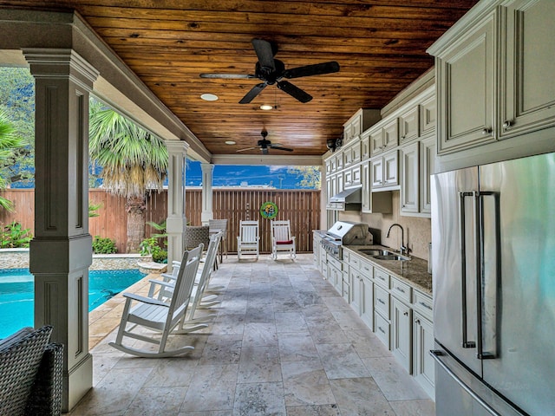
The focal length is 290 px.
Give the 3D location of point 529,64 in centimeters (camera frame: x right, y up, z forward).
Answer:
(101, 57, 118)

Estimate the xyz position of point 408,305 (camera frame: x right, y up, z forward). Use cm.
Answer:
(99, -74, 222)

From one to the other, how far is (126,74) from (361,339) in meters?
3.34

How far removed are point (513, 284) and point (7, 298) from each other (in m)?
6.57

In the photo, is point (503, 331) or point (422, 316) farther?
point (422, 316)

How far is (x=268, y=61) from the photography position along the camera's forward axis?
7.37ft

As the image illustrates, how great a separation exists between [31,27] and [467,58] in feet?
8.63

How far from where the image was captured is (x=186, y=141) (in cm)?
484

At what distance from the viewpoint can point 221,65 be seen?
2.70 meters

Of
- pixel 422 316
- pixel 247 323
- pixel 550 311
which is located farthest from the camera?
pixel 247 323

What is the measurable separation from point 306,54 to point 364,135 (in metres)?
1.62

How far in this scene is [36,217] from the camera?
185 cm

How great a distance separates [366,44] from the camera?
7.72ft

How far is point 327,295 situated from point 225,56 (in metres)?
3.38

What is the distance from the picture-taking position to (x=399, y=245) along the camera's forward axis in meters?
3.49

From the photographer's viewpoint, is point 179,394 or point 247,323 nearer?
point 179,394

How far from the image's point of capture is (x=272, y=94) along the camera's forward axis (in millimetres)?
3416

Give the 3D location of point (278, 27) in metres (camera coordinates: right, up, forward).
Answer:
(0.01, 1.29, 2.11)

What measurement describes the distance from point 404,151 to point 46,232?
290 cm

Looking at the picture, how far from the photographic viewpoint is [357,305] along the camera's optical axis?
3.45m

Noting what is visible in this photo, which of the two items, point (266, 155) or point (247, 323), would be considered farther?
point (266, 155)

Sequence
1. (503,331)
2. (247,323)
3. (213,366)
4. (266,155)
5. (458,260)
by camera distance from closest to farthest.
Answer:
(503,331)
(458,260)
(213,366)
(247,323)
(266,155)

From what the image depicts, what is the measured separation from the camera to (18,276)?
5719mm
